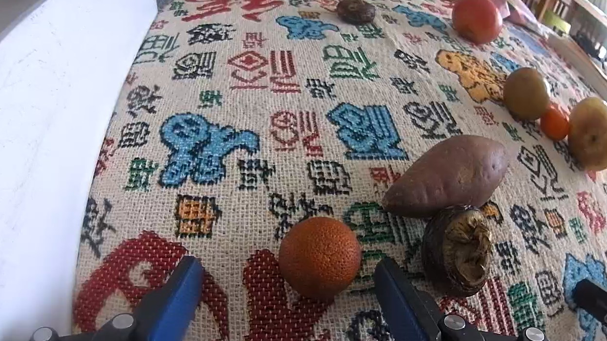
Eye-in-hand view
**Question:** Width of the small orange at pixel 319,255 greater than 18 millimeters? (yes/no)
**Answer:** Yes

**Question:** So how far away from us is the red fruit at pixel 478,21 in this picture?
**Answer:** 260 millimeters

